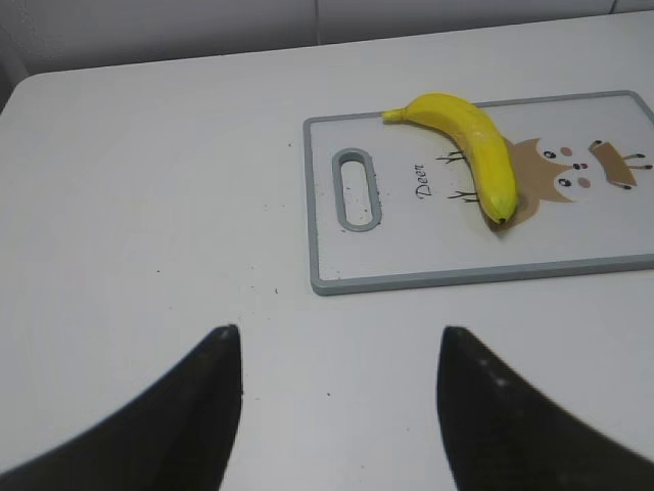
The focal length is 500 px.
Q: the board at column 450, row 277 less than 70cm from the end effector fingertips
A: Yes.
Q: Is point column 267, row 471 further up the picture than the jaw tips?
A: No.
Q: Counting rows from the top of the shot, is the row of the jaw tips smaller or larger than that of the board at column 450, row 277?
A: Larger.
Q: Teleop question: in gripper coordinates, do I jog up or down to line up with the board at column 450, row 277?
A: Down.
